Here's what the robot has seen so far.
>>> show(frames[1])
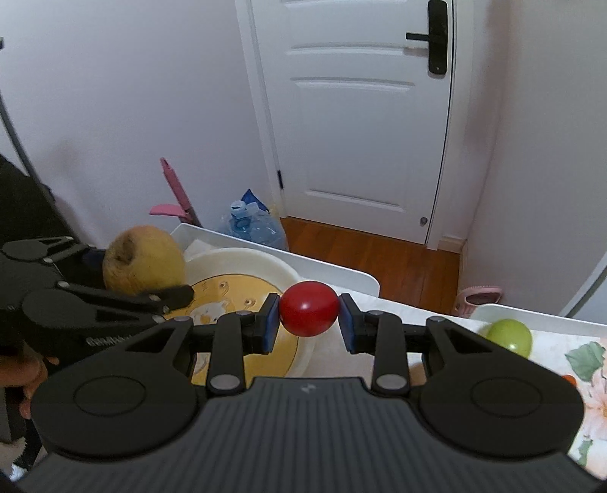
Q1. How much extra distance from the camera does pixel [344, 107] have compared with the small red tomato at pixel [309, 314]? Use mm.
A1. about 914 mm

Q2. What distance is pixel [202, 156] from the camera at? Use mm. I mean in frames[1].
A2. about 987 mm

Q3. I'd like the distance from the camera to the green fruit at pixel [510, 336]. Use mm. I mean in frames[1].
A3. about 192 mm

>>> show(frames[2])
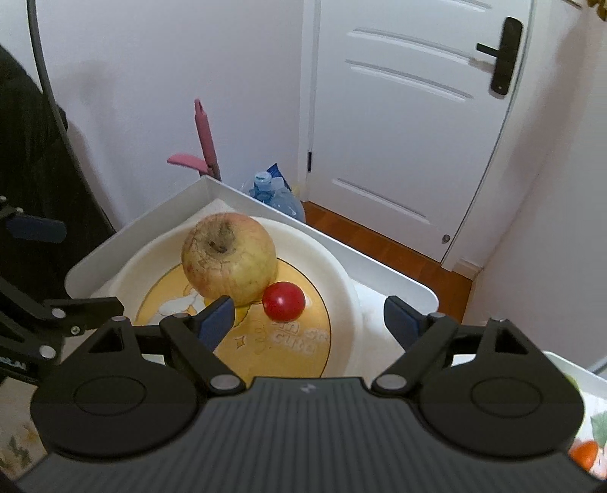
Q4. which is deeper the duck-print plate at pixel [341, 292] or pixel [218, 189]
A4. pixel [218, 189]

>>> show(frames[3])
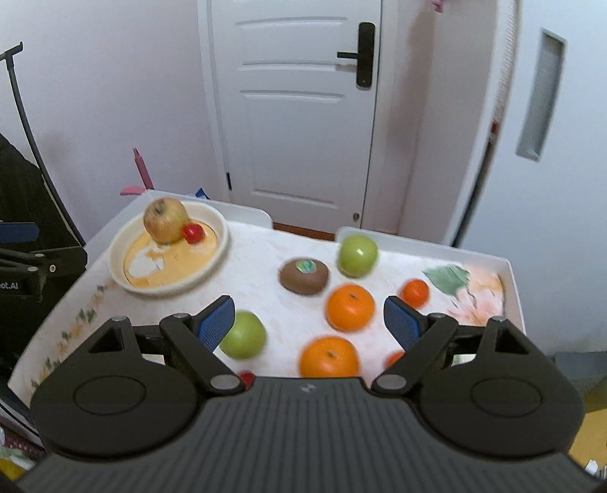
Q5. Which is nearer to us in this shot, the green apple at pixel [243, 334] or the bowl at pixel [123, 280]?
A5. the green apple

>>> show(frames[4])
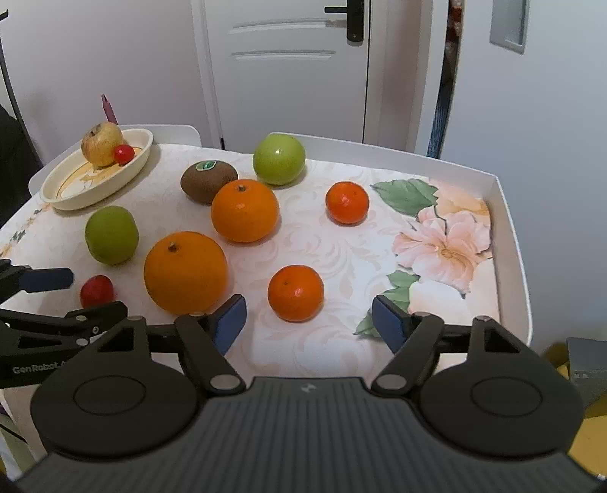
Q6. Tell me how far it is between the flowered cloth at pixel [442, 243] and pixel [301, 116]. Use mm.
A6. about 1129 mm

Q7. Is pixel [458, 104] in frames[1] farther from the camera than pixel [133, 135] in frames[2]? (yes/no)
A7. yes

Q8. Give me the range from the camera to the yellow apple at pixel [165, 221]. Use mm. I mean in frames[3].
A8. about 391 mm

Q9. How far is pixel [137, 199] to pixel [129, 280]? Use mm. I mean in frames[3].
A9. about 183 mm

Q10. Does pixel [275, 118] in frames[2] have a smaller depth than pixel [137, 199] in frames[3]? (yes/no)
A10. no

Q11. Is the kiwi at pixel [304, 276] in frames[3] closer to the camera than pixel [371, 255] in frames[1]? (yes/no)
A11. yes

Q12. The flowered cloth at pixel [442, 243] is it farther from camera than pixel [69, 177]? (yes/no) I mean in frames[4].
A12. no

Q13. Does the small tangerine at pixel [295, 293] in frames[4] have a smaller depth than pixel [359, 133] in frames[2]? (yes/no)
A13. yes

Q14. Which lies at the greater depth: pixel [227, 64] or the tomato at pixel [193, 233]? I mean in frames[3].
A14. pixel [227, 64]

